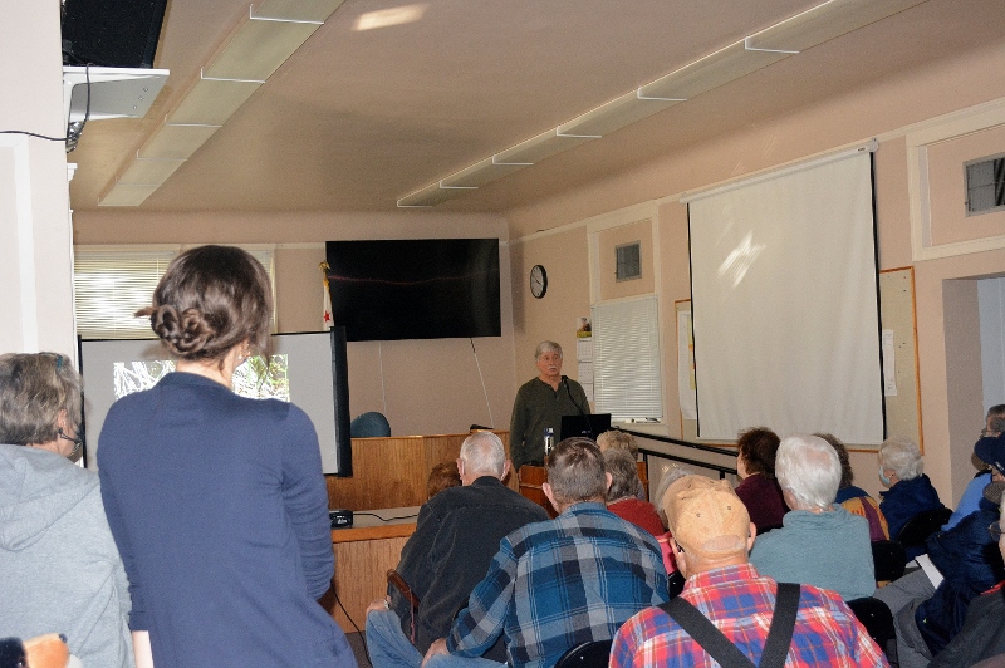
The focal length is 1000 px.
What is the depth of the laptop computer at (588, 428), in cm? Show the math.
Opposite edges: (560, 427), (611, 427)
Physical size ≈ 34.0 cm
Size in pixels = 611 - 560 = 51 px
Distance from the camera = focal length · physical size / size in pixels = 1000 · 34.0 / 51 = 666.7 cm
